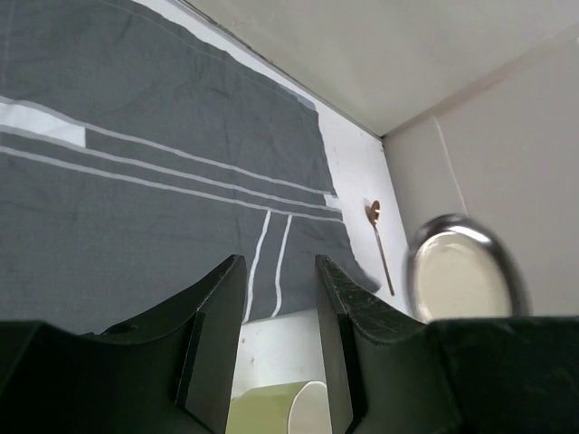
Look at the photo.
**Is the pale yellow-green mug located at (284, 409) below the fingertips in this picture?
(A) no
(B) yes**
(B) yes

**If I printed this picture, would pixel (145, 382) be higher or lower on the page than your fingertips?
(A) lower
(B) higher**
(A) lower

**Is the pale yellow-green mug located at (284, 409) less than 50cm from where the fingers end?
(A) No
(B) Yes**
(B) Yes

